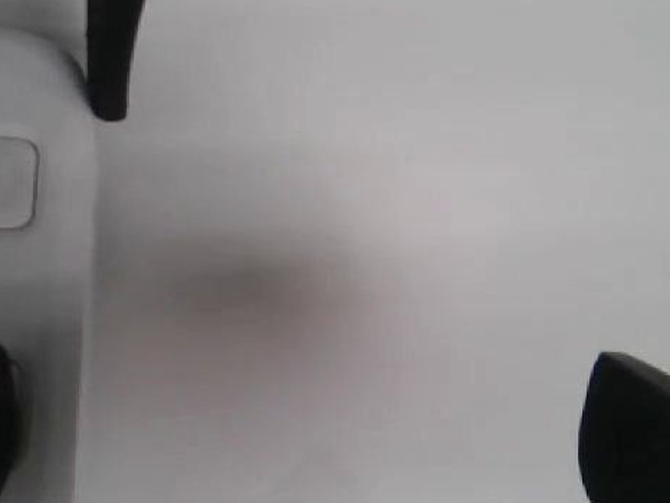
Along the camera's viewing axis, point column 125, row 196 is 6.2 inches out.
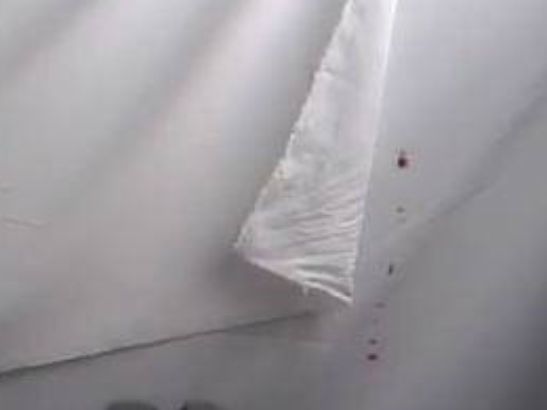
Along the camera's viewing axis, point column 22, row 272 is 49.6 inches out.
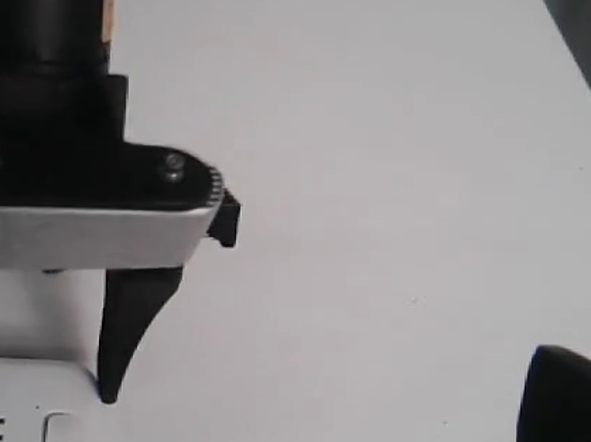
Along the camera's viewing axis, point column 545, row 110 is 21.4 inches out.
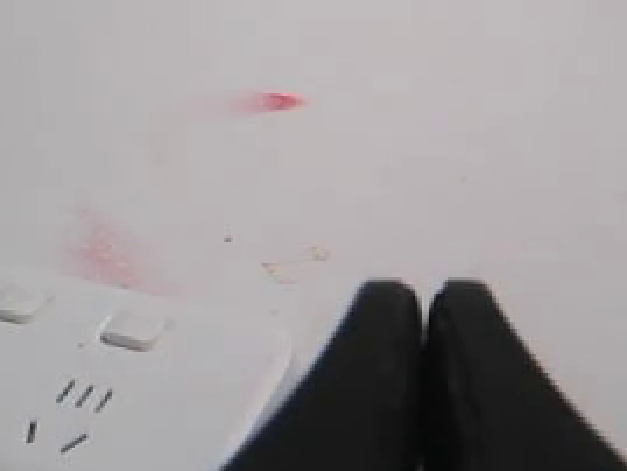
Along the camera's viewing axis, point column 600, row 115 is 17.3 inches out.
